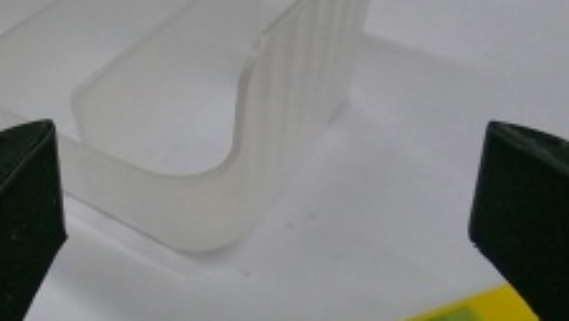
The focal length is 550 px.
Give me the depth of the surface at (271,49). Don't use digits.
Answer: Sixteen centimetres
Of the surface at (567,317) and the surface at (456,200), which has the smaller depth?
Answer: The surface at (567,317)
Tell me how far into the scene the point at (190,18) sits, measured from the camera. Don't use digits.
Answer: Twenty-three centimetres
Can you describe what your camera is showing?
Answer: I see a translucent, whitish plastic item with a curved cutout on a pale surface, with dark gripper fingers on either side and something yellow at the bottom edge.
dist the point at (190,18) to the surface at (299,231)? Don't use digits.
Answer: Ten centimetres
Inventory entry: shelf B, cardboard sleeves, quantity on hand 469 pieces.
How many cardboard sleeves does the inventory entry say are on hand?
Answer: The entry lists 469 pieces on hand.
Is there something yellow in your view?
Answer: Yes, at the bottom edge.
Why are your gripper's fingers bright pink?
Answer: They aren't pink; the gripper fingers are very dark, nearly black.
